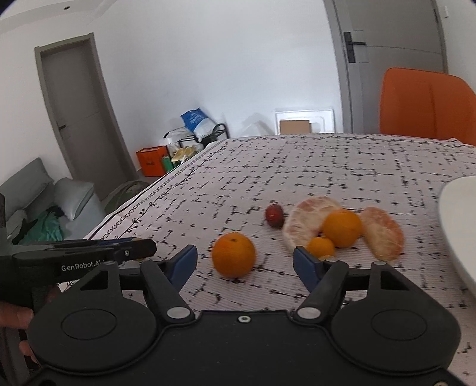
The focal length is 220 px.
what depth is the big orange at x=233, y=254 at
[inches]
approximately 7.3 in
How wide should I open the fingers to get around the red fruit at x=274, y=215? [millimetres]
approximately 22 mm
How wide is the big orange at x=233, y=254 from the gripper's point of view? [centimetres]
approximately 4.1 cm
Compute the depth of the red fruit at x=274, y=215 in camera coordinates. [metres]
approximately 0.236 m
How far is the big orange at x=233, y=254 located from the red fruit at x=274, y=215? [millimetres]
approximately 72 mm
